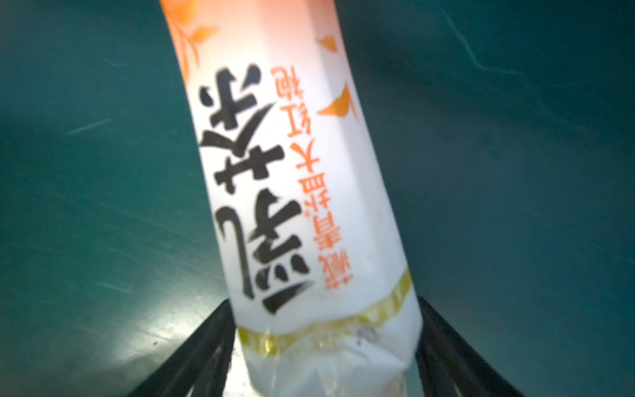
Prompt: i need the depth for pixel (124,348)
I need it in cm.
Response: about 10.8 cm

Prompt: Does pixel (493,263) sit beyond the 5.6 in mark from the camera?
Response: no

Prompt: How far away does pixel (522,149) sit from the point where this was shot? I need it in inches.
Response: about 4.0 in

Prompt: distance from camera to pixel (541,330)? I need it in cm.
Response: about 10.1 cm

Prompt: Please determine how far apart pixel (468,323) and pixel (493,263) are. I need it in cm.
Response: about 2.8 cm

